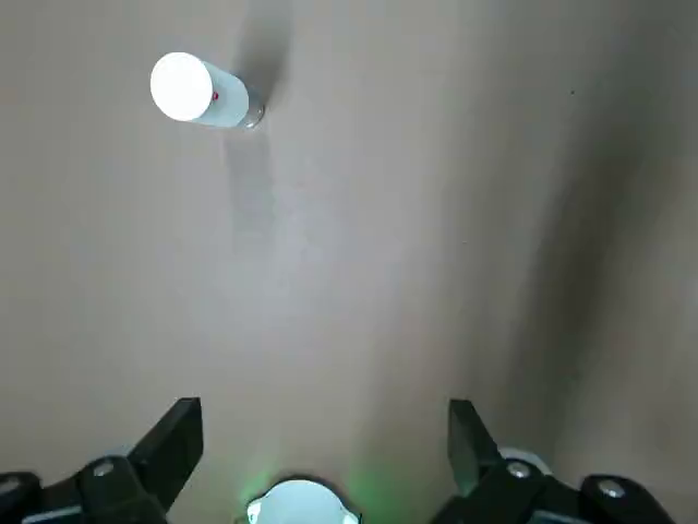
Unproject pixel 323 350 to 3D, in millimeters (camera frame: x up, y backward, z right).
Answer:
(-126, -643, -42)

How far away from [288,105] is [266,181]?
0.344 feet

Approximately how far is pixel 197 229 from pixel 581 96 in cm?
54.1

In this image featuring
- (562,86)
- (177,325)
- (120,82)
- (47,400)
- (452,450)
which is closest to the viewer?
(452,450)

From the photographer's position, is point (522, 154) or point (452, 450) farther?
point (522, 154)

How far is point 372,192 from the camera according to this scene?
0.577 meters

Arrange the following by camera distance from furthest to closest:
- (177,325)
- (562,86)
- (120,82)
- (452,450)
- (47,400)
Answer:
(47,400) > (177,325) > (120,82) > (562,86) > (452,450)

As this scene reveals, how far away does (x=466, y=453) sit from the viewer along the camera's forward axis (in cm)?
11.8

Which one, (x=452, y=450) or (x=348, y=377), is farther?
(x=348, y=377)

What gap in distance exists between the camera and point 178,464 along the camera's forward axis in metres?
0.130

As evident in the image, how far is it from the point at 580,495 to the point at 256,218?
54.8cm

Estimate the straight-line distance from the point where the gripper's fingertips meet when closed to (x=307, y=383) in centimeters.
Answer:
52.4

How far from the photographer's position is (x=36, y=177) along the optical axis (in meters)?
0.603

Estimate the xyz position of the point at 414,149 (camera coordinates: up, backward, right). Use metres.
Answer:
(0.157, -0.559, 0.085)

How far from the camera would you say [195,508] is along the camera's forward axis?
0.740 m

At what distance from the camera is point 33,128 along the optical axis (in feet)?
1.918

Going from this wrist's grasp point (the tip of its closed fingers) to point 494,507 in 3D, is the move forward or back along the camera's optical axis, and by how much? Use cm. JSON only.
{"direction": "back", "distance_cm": 7.1}

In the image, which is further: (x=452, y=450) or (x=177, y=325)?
(x=177, y=325)

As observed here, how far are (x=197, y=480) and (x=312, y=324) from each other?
1.185ft

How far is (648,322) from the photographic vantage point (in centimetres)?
59.7

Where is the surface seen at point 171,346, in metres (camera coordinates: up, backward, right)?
(-0.123, -0.660, -0.280)

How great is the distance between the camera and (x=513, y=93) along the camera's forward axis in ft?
1.747

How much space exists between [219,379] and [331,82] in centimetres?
47.1

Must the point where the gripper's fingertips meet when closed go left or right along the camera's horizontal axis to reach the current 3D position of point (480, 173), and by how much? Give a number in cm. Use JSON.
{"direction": "right", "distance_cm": 18.0}

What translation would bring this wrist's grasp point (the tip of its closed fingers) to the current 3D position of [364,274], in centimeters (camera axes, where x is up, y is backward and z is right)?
(4.1, -45.2, 2.8)

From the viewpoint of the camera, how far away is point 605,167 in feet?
1.797

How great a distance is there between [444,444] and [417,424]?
0.189 feet
